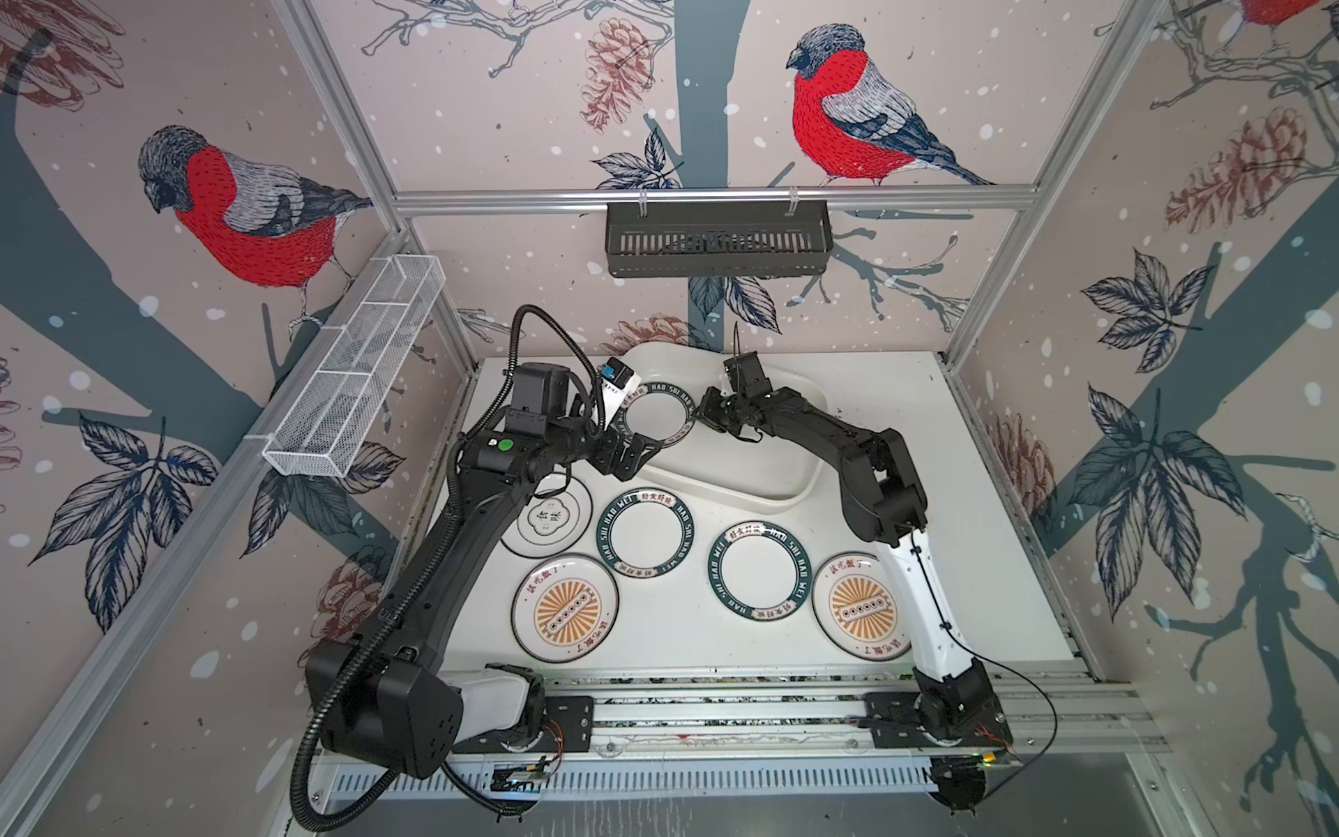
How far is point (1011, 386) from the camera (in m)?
1.078
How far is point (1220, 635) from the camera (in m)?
0.639
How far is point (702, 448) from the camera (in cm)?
103.0
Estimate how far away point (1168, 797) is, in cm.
69.5
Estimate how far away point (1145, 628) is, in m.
0.741
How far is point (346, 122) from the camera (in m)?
0.822
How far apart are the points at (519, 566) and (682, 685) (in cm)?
34.6
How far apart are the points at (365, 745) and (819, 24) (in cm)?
104.2
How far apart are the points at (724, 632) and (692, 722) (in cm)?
13.7
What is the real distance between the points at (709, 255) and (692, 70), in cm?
33.6
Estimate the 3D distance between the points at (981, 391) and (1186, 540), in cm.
52.7
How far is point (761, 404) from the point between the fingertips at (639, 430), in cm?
20.9
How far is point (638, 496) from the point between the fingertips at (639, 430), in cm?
25.3
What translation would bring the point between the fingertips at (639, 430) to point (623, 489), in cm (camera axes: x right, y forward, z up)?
-5.1, 23.0, -13.0
